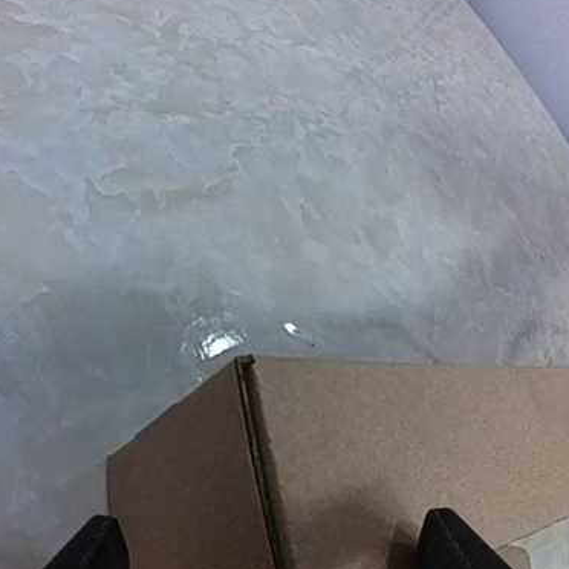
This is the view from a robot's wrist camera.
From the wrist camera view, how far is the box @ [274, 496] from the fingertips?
About 1.4 centimetres
